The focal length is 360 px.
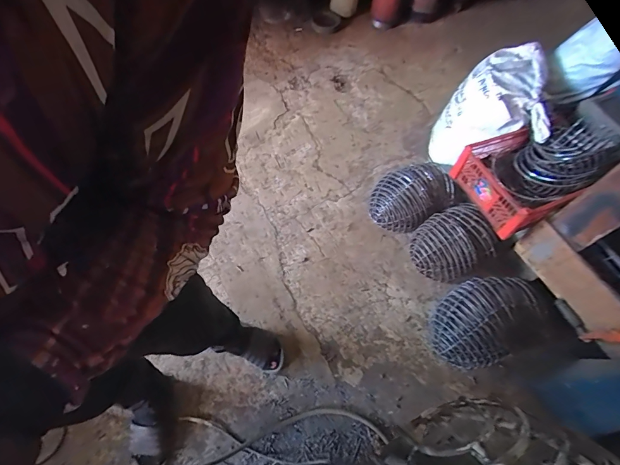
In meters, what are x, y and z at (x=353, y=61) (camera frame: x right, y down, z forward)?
(0.210, -0.817, 1.713)

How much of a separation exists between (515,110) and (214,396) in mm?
1331

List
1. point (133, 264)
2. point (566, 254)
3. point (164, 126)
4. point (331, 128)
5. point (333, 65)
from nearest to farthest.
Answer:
point (164, 126) → point (133, 264) → point (566, 254) → point (331, 128) → point (333, 65)

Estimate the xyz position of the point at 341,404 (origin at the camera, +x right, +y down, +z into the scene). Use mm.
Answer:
(95, 521, 1089)

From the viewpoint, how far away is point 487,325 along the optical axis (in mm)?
1072

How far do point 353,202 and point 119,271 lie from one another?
3.985 feet

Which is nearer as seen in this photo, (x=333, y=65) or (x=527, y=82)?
(x=527, y=82)

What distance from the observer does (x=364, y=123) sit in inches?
64.26

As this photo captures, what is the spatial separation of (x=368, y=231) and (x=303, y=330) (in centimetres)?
45.6

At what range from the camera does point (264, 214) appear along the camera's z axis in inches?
55.19

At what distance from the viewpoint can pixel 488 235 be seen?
1.23 meters

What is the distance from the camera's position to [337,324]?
1208mm

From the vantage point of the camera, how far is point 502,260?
1.29 meters

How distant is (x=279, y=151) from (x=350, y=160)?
1.015ft

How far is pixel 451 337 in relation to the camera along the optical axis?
1.12m

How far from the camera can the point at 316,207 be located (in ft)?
4.63

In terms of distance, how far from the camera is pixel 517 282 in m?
1.24

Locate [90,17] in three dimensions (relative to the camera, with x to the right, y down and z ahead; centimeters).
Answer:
(-8.9, -8.7, 14.5)

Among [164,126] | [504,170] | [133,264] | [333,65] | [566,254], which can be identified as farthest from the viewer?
[333,65]

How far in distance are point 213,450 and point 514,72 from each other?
147.4 cm

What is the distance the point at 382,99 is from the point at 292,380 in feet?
4.20

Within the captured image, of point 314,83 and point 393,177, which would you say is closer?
point 393,177

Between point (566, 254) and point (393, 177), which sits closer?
point (566, 254)
